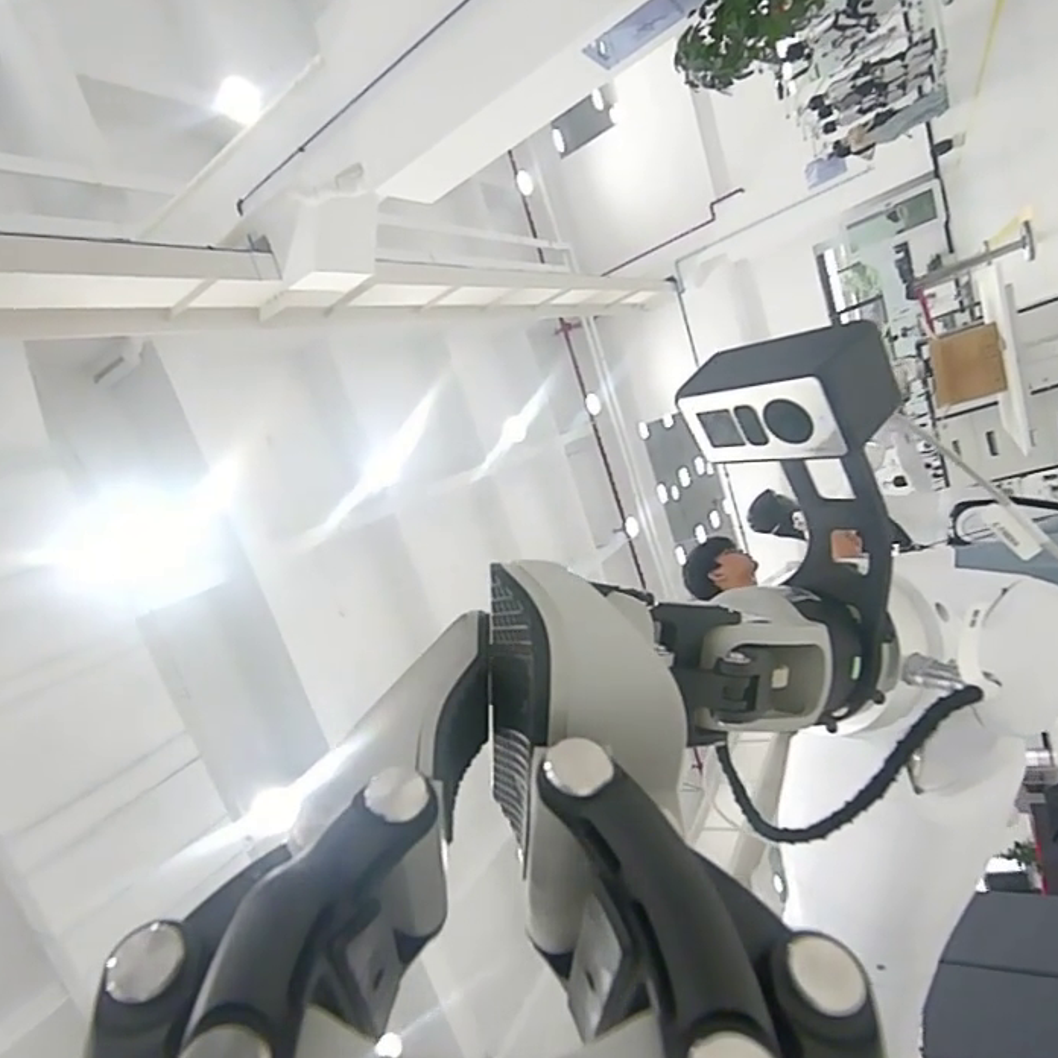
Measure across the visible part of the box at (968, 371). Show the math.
Actual size ~ 25.4 cm
Edges: (962, 328), (972, 400)
Size in the image = sqrt((972 - 962)**2 + (400 - 328)**2) = 73 px
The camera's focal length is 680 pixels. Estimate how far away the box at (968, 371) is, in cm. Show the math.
Distance = focal length * actual size / size in the image = 680 * 25.4 / 73 = 236.6 cm
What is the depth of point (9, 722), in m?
4.011
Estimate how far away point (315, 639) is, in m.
5.119
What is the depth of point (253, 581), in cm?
492.2
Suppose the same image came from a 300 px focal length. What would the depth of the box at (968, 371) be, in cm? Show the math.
Distance = focal length * actual size / size in the image = 300 * 25.4 / 73 = 104.4 cm
